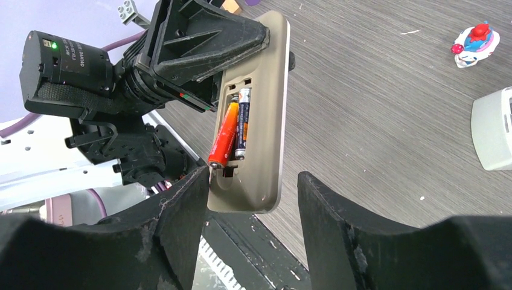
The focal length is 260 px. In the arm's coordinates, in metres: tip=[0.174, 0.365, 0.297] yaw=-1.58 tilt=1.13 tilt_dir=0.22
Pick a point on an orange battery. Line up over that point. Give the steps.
Orange battery: at (224, 136)
Going straight down, the gripper lands at: (252, 175)
Gap right in the image: about -0.015 m
Gap up in the image: about 0.024 m
Image right, in the arm's axes = (cos(yaw), sin(yaw)) = (cos(-1.58), sin(-1.58)) = (-0.009, -1.000)
Image up, in the arm's axes = (-sin(yaw), cos(yaw)) = (1.000, -0.009)
Move = gap right * image right + gap up * image up = -0.015 * (-0.009, -1.000) + 0.024 * (1.000, -0.009) = (0.024, 0.015) m
Goal = tip + move = (0.174, 0.365) + (0.024, 0.015) = (0.198, 0.380) m
Length of the move = sqrt(0.024^2 + 0.015^2) = 0.028 m
Lined up before moving (within 0.02 m)? 0.028 >= 0.02, so no
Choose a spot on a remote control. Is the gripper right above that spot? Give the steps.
Remote control: at (268, 139)
Going straight down, the gripper lands at: (252, 175)
Gap right in the image: about 0.013 m
Gap up in the image: about 0.019 m
Image right, in the arm's axes = (cos(yaw), sin(yaw)) = (cos(-1.58), sin(-1.58)) = (-0.009, -1.000)
Image up, in the arm's axes = (-sin(yaw), cos(yaw)) = (1.000, -0.009)
Move = gap right * image right + gap up * image up = 0.013 * (-0.009, -1.000) + 0.019 * (1.000, -0.009) = (0.019, -0.013) m
Goal = tip + move = (0.174, 0.365) + (0.019, -0.013) = (0.193, 0.352) m
Length of the move = sqrt(0.019^2 + (-0.013)^2) = 0.023 m
Lined up (within 0.02 m)? 0.023 >= 0.02, so no
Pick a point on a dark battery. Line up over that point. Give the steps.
Dark battery: at (243, 124)
Going straight down, the gripper lands at: (252, 175)
Gap right in the image: about -0.005 m
Gap up in the image: about 0.031 m
Image right, in the arm's axes = (cos(yaw), sin(yaw)) = (cos(-1.58), sin(-1.58)) = (-0.009, -1.000)
Image up, in the arm's axes = (-sin(yaw), cos(yaw)) = (1.000, -0.009)
Move = gap right * image right + gap up * image up = -0.005 * (-0.009, -1.000) + 0.031 * (1.000, -0.009) = (0.031, 0.005) m
Goal = tip + move = (0.174, 0.365) + (0.031, 0.005) = (0.205, 0.370) m
Length of the move = sqrt(0.031^2 + 0.005^2) = 0.031 m
Lined up before moving (within 0.02 m)? 0.031 >= 0.02, so no
